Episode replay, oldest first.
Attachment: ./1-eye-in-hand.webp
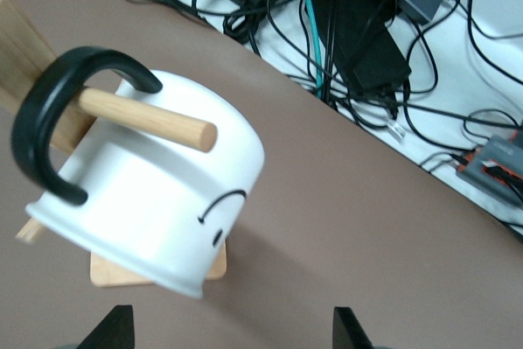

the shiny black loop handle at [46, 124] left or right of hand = Left
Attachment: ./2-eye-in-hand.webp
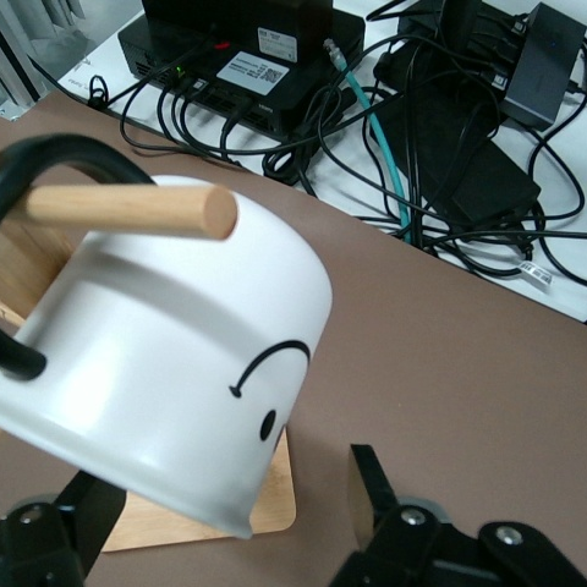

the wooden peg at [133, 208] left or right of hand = Left
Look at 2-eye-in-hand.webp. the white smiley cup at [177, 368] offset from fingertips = 12 mm to the left, 48 mm up, 39 mm back
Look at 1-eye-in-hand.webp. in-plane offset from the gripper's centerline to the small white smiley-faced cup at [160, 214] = 30 mm to the left, 56 mm up
